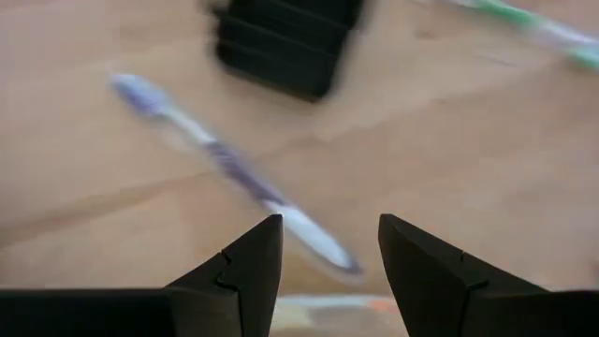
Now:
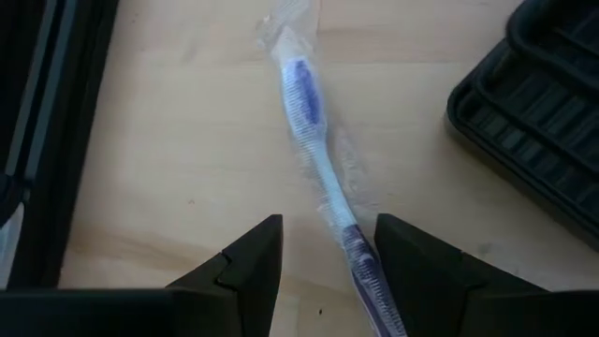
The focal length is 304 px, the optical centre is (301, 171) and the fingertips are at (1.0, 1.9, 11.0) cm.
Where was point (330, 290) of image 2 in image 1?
[190, 178]
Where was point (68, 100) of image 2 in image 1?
out of view
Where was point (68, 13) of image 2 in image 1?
out of view
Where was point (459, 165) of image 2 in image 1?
[236, 85]
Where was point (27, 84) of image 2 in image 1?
out of view
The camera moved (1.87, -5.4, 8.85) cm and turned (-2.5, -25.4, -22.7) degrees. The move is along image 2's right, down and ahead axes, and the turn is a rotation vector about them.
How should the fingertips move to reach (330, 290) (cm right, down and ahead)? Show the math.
In image 1: (190, 178)
Lens distortion: small
Without the rotation = (190, 178) rotated by (2.5, 25.4, 22.7) degrees = (334, 150)
Disparity in y = 150 - 290 = -140 px
Pixels from centre = 150 - 171 = -21 px
Depth = (focal length * move down - pixels from centre * move ahead) / disparity = (304 * (-5.4) - (-21) * 8.85) / (-140) = (-1641.6 - (-185.85)) / (-140) = -1455.75 / (-140) = 10.4 cm
Right of the camera = (x - centre x) * depth / focal length = (330 - 301) * 10.4 / 304 = 1.0 cm
Down from the camera = (y - centre y) * depth / focal length = (290 - 171) * 10.4 / 304 = 4.1 cm
From the fingertips = (right, down, depth) - fingertips = (1.0, 4.1, 10.4) - (1.0, 1.9, 11.0) = (0.0, 2.2, -0.6) cm
Between the fingers? no
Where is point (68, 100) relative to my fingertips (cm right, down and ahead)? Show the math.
In image 1: out of view, so can't triangulate
Estimated depth ≈ 13.4 cm
Right of the camera = (x - centre x) * depth / focal length = (68 - 301) * 13.4 / 304 = -10.3 cm
Down from the camera = (y - centre y) * depth / focal length = (100 - 171) * 13.4 / 304 = -3.1 cm
From the fingertips = (right, down, depth) - fingertips = (-10.3, -3.1, 13.4) - (1.0, 1.9, 11.0) = (-11.3, -5.0, 2.4) cm
Between the fingers? no
